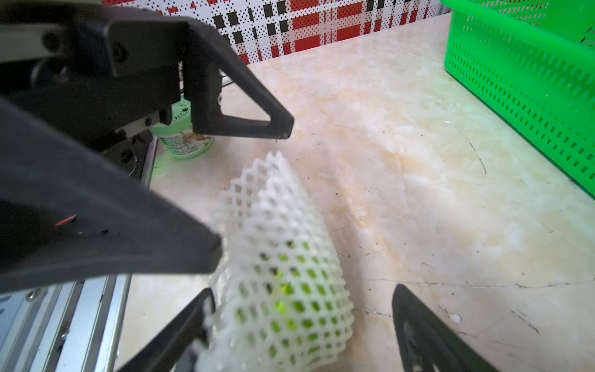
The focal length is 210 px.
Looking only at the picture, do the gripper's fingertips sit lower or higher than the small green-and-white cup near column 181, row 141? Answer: The gripper's fingertips are lower in the picture.
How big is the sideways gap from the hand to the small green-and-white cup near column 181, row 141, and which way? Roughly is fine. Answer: My estimate is 15 cm left.
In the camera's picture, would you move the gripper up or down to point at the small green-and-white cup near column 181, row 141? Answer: It has to go up to point at the small green-and-white cup near column 181, row 141.
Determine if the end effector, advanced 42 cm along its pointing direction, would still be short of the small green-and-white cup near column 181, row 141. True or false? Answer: false
